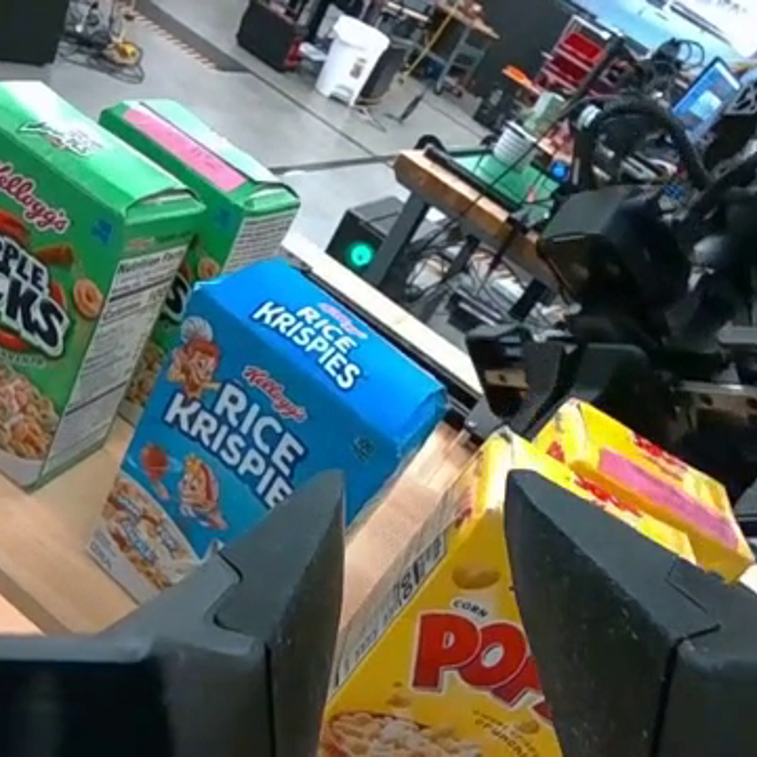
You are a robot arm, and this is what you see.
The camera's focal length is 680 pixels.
Query: Relative to the blue box @ [291, 398], is the green box @ [57, 221] on the left or the right in the image?
Result: Left
Query: Horizontally in the photo, is the path from the green box @ [57, 221] to the yellow cereal box @ [655, 484] to the right or to the left?
Result: Right
Query: Picture-wise, does getting the blue box @ [291, 398] to the green box @ [57, 221] require moving it down or up?
Result: Up
Query: Which way, up or down in the image, would the yellow cereal box @ [655, 484] have to slide to end up at the green box @ [57, 221]?
Result: Up
